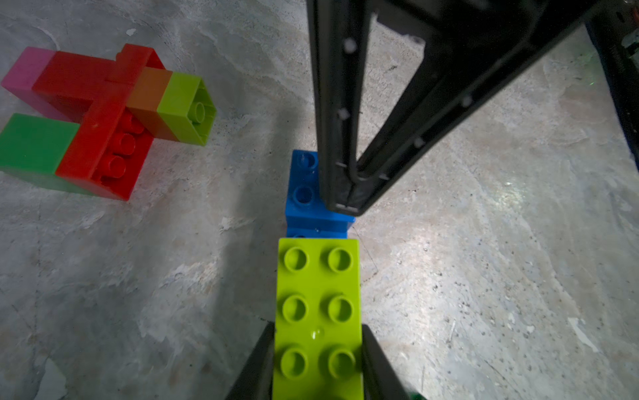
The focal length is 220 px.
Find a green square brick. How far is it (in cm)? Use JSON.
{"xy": [187, 111], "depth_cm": 14.1}
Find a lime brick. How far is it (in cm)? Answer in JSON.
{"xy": [318, 318], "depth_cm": 8.1}
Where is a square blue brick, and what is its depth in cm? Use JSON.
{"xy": [307, 213], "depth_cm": 10.7}
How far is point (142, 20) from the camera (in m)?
0.202
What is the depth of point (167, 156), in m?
0.163
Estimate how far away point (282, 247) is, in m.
0.087
